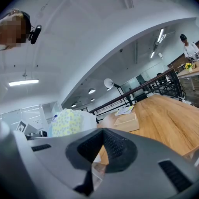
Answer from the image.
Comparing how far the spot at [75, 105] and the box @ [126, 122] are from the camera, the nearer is the box @ [126, 122].
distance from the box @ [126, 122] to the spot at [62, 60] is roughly 3.38 meters
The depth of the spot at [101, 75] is 4.79 meters.
